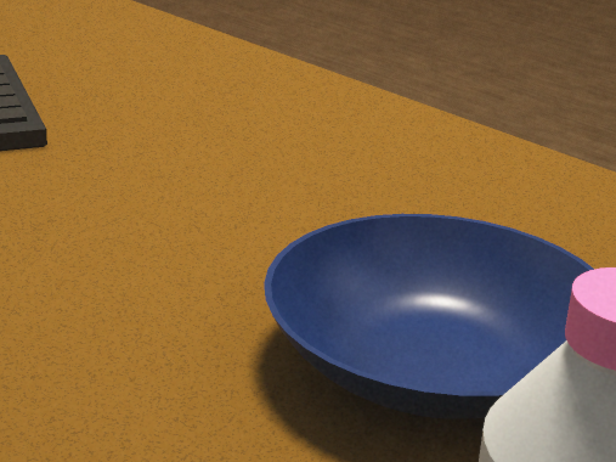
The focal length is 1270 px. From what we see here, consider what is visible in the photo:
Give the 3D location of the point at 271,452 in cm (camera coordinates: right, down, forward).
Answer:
(-1.4, 8.6, 49.6)

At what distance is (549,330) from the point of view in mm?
568

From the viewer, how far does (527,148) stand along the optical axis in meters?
0.783

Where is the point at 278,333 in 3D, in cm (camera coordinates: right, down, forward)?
(-1.3, 4.6, 57.5)

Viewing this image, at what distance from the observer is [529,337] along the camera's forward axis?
0.571 metres

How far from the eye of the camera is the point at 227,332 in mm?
573

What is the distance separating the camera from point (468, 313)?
591 millimetres

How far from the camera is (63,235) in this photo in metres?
0.648

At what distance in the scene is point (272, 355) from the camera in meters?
0.558

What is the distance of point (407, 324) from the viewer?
581mm

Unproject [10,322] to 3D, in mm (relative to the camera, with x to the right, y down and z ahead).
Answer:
(-134, 41, 570)

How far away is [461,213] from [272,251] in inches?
4.56

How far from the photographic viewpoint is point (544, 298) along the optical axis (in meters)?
0.580

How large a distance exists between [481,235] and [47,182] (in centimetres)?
24.8
